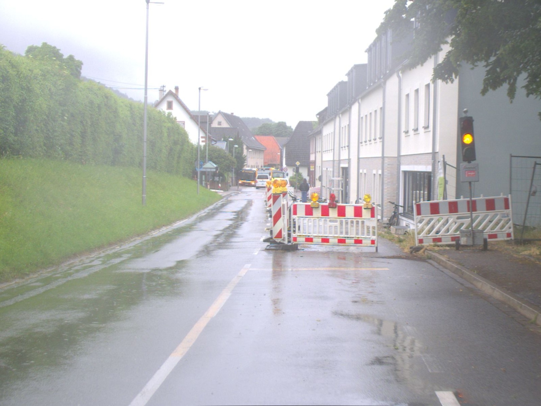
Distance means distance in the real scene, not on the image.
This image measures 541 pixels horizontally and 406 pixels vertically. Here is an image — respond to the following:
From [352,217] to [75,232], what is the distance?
6.20 m

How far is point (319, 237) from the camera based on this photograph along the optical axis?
2662cm

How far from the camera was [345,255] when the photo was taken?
26.3 metres

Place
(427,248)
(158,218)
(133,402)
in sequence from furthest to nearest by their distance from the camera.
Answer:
(158,218)
(427,248)
(133,402)

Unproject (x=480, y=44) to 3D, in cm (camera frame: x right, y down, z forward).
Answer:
(424, -317, 2326)

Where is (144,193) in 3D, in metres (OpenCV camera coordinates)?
(-4.96, -0.39, 45.75)

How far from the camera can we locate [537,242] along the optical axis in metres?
24.9

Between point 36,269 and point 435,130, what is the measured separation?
1919 centimetres

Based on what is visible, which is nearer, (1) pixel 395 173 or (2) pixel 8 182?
(2) pixel 8 182

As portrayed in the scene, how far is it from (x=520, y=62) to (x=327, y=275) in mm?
6843

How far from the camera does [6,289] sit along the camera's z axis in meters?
17.9

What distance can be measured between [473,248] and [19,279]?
384 inches

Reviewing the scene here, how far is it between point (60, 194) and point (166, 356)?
1936 centimetres

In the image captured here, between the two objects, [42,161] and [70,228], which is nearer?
[70,228]

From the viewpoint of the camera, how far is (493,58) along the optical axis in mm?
26805

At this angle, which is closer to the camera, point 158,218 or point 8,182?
point 8,182

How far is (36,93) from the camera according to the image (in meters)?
36.1

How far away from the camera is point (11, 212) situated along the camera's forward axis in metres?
22.9

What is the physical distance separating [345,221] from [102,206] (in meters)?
9.27

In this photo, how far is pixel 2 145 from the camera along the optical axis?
33.1 metres

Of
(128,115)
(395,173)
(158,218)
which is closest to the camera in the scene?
(158,218)

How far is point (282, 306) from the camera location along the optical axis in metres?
26.9

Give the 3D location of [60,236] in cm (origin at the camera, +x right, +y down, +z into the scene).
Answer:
(-439, 69, 2429)
